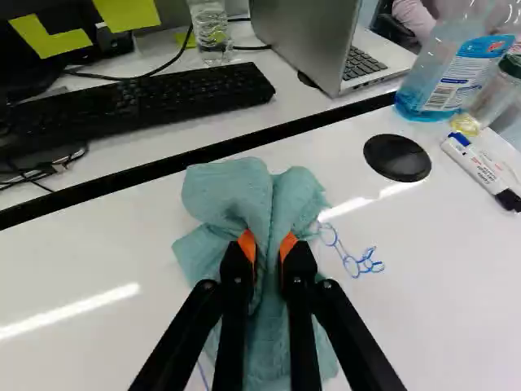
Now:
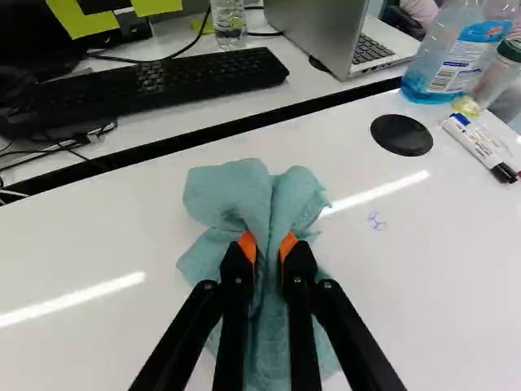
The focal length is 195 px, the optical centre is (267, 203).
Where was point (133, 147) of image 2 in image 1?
[103, 177]
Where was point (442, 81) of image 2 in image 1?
[439, 99]
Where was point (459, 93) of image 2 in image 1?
[458, 110]
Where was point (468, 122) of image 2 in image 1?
[468, 143]
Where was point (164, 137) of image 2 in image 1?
[138, 164]
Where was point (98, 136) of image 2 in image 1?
[64, 165]
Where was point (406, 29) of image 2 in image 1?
[397, 37]
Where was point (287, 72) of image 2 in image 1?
[273, 90]
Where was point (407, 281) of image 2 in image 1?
[408, 336]
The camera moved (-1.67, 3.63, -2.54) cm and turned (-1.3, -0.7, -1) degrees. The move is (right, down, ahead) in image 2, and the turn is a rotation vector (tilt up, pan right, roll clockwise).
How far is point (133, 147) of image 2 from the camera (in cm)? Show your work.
In image 1: (103, 177)
Lens distortion: small
With the camera's turn undone = (103, 177) rotated by (1.3, 0.7, 1) degrees = (107, 170)
Shift in x = 107 - 133 = -26 px
Pixels from centre = 107 - 267 = -160 px
Depth = (focal length · move right - pixels from centre · move ahead) / shift = (195 · (-1.67) - (-160) · (-2.54)) / (-26) = (-325.65 - 406.4) / (-26) = -732.05 / (-26) = 28.2 cm
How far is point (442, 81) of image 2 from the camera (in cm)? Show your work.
In image 1: (439, 99)
Lens distortion: too large to triangulate
Depth ≈ 29.1 cm
